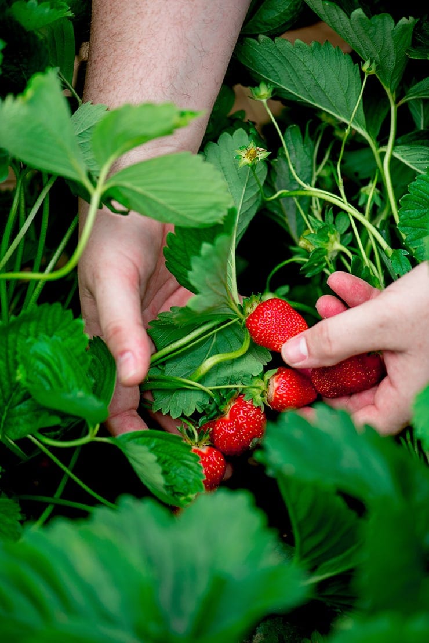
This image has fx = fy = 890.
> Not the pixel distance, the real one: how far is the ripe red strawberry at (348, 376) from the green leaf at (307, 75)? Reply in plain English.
Between the ripe red strawberry at (348, 376) and the green leaf at (307, 75), the distance is 16.3 centimetres.
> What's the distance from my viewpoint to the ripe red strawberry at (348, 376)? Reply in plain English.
From the viewpoint of this photo, the ripe red strawberry at (348, 376) is 42.5 centimetres away.
